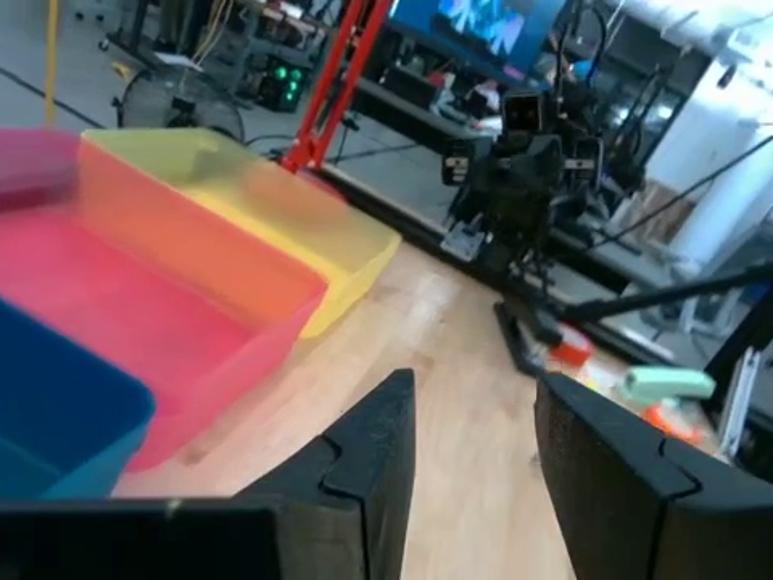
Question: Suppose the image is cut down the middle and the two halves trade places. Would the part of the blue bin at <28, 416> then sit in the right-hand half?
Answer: Yes

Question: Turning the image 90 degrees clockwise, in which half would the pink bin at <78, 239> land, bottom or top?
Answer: Top

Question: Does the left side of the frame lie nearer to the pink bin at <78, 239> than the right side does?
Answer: Yes

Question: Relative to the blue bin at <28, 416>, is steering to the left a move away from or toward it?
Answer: Toward

